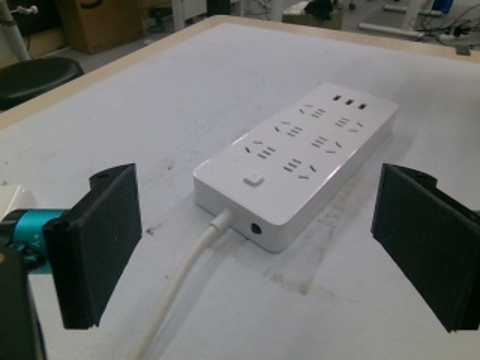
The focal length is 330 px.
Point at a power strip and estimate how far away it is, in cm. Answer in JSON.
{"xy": [300, 155], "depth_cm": 26.5}
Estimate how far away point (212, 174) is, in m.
0.248
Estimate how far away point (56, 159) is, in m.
0.316
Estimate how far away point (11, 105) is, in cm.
95.1
